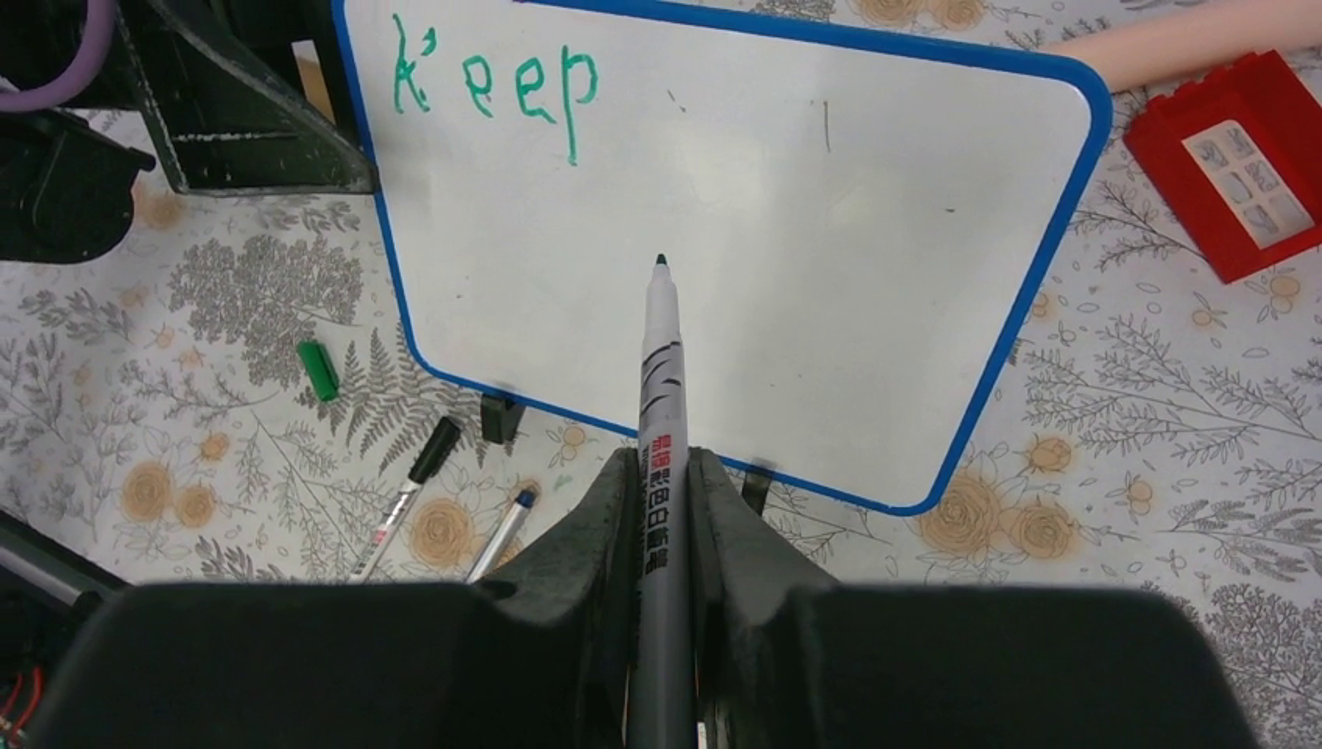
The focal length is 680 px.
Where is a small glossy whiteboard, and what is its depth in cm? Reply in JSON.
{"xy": [842, 264], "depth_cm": 26.6}
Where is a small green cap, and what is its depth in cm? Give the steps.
Location: (317, 370)
Edges: (307, 340), (333, 400)
Apparent span = sqrt((333 - 307)**2 + (400 - 340)**2) = 65 px
Physical span ~ 4.3 cm
Depth = focal length * physical span / apparent span = 680 * 4.3 / 65 = 45.0 cm
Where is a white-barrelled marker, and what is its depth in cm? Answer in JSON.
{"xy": [661, 367], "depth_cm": 15.0}
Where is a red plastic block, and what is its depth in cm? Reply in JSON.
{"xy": [1232, 158], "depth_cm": 35.8}
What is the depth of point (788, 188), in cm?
25.5
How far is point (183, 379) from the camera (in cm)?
45.5
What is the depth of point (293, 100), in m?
0.262
